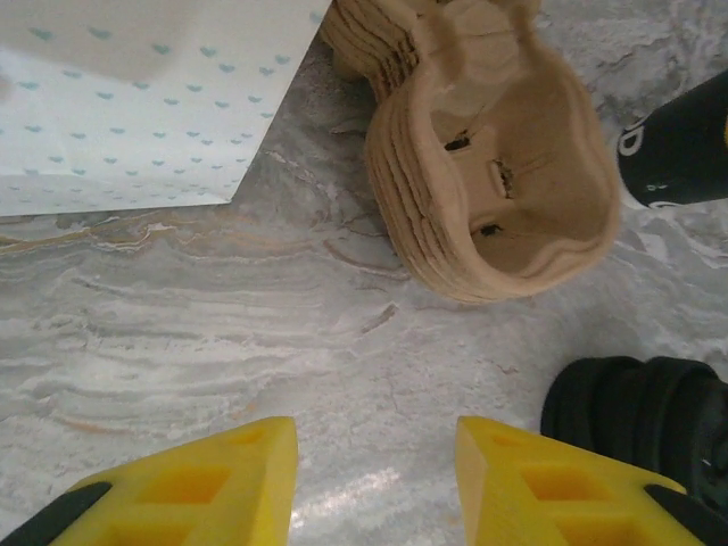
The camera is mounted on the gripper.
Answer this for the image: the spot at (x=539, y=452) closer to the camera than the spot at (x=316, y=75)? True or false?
True
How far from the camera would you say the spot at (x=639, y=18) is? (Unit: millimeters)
363 mm
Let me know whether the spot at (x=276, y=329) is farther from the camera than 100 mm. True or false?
True
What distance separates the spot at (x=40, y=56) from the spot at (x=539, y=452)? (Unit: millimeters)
118 mm
